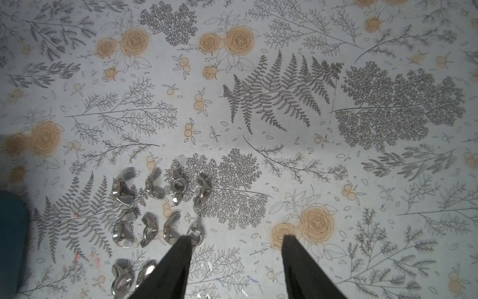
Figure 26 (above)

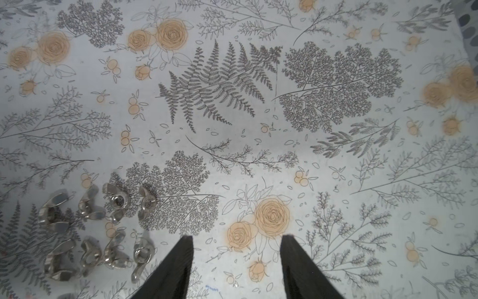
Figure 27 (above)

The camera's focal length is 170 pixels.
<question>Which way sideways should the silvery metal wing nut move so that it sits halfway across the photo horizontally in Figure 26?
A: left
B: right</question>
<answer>B</answer>
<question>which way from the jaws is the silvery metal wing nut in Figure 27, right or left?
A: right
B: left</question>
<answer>B</answer>
